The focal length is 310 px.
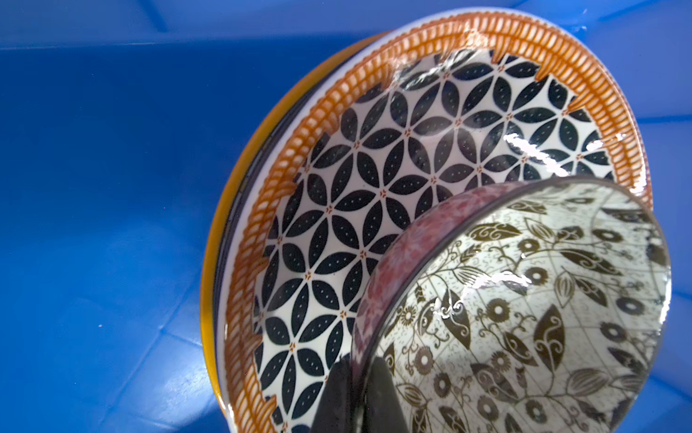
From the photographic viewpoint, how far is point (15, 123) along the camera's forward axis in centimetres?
11.1

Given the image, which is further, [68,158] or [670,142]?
[670,142]

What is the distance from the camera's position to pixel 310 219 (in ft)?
0.390

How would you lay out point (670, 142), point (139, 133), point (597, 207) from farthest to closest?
point (670, 142) → point (139, 133) → point (597, 207)

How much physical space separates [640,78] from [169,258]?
0.868 ft

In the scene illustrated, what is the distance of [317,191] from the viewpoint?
115 mm

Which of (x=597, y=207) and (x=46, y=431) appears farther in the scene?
(x=46, y=431)

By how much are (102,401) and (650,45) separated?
12.49 inches

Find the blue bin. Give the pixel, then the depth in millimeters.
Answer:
(49, 179), 117 millimeters

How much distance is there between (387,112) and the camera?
0.118m

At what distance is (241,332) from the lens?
0.096m

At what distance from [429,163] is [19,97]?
0.155 meters

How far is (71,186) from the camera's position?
120mm

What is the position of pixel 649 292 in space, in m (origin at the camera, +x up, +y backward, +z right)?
(-0.026, -0.109, 0.109)

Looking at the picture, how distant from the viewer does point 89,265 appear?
0.413ft

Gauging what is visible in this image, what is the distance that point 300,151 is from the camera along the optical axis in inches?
3.72

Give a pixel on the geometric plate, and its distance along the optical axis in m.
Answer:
(386, 168), 0.133 m

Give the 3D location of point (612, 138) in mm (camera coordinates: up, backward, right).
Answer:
(34, -140, 124)

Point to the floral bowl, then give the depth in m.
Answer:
(531,323), 0.136 m

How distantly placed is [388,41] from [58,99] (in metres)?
0.119
